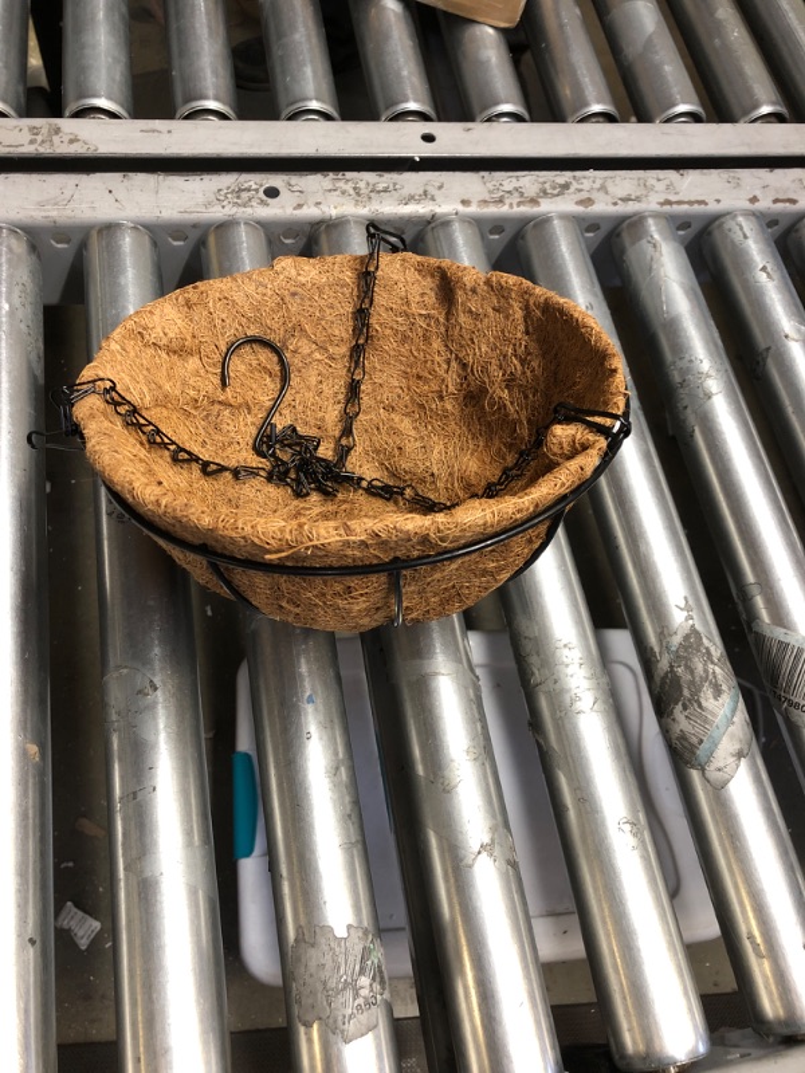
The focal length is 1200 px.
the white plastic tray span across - 0.277 metres.
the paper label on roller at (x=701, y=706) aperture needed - 0.047 metres.
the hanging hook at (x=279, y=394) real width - 0.040 metres.
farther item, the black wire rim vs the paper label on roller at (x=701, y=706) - The paper label on roller.
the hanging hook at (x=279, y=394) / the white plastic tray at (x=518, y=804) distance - 0.294 metres.
